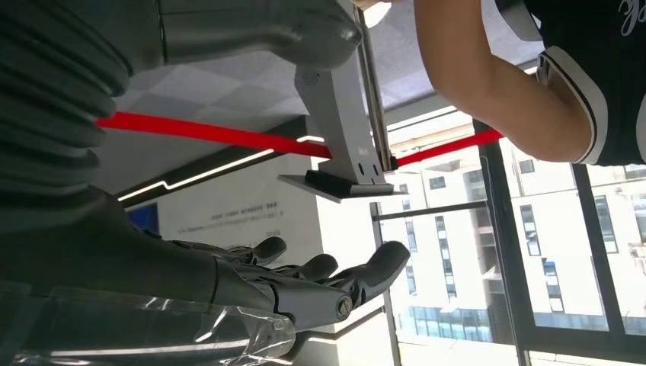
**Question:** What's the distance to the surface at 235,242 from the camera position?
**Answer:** That's 394.3 cm.

